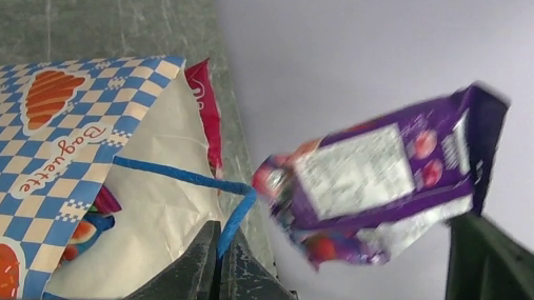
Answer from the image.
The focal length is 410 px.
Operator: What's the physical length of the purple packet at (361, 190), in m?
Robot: Roughly 0.139 m.
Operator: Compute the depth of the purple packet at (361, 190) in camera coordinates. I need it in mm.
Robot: The purple packet at (361, 190) sits about 253 mm away.
